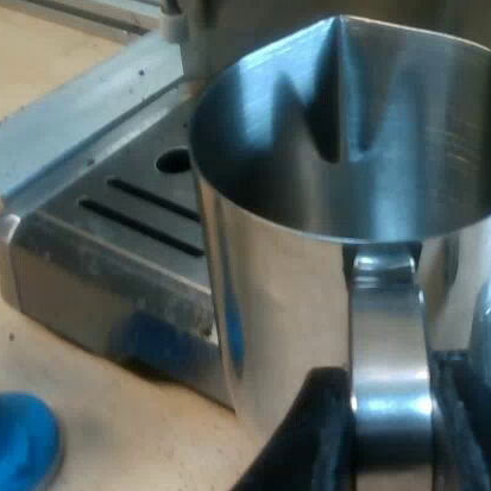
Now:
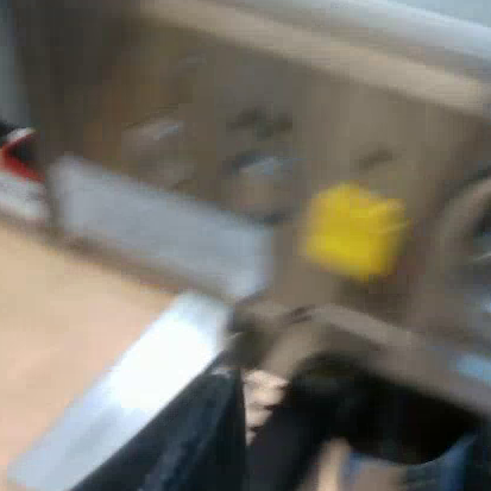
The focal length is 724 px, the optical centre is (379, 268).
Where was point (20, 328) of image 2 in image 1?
[36, 81]
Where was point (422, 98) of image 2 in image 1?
out of view
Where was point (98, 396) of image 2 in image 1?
[64, 101]
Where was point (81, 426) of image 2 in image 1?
[39, 124]
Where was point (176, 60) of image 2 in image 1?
out of view
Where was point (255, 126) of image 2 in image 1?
out of view
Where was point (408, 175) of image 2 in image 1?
out of view
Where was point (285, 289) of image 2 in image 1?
out of view
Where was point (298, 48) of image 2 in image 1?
out of view
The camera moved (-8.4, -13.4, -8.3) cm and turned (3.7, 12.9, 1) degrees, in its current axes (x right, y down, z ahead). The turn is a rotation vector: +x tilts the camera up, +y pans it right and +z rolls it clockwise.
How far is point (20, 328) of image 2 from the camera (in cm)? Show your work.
Same point in image 1: (36, 81)
Lens distortion: too large to triangulate
Estimated depth ≈ 52.1 cm
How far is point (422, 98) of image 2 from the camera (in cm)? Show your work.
Same point in image 1: out of view, so can't triangulate
Estimated depth ≈ 16.2 cm
